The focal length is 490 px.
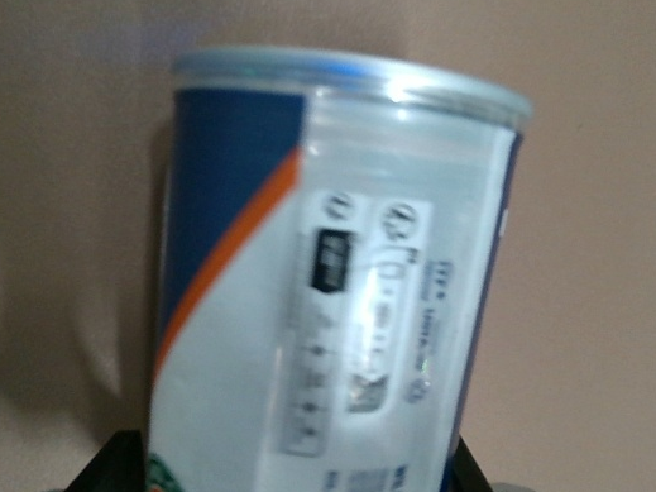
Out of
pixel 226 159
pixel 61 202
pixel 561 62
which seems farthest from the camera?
pixel 561 62

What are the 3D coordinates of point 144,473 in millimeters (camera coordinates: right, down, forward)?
(-56, 69, 145)

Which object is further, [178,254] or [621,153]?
[621,153]

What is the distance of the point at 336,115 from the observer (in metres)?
0.083

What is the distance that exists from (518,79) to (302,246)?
119 millimetres

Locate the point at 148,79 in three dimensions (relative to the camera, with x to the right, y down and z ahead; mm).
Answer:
(-48, -44, 130)

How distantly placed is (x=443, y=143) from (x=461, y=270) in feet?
0.084

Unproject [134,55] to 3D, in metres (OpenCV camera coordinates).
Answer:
(-0.051, -0.050, 0.128)

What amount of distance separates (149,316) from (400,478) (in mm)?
85

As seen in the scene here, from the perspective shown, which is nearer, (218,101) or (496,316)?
(218,101)

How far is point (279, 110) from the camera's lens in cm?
8.3

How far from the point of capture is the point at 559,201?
0.590 feet

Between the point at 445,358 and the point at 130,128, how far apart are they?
99 mm

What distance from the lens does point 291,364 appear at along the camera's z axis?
0.088 metres

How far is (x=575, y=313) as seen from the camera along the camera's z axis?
7.59 inches

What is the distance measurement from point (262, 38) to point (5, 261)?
0.300ft

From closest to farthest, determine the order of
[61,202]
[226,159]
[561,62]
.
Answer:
[226,159], [61,202], [561,62]

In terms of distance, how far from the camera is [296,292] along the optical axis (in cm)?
8.6

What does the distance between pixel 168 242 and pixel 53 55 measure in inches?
2.52

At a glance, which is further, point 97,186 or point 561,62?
point 561,62

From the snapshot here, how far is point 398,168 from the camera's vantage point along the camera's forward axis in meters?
0.086

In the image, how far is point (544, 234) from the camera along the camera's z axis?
0.180 m

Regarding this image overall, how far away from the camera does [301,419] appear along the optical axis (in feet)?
0.292
